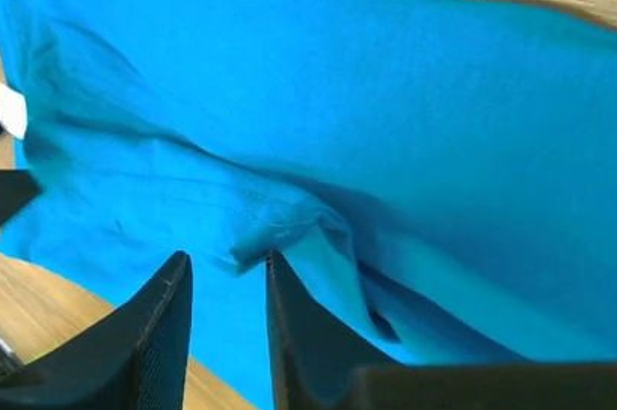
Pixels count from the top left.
Q: Does the white label at [9, 98] have to be pushed rightward to align with the gripper, assuming the gripper remains in place? (Y/N)
A: Y.
Q: From the camera's perspective, does the hand sit right or left of the teal cloth at [489, 181]?
A: Left.
Q: On screen, is the teal cloth at [489, 181] positioned down or up compared with the white label at [9, 98]?
A: Down.
Q: Is the white label at [9, 98] at a smaller or larger distance from the camera than the teal cloth at [489, 181]? Say closer or farther.
A: Farther.
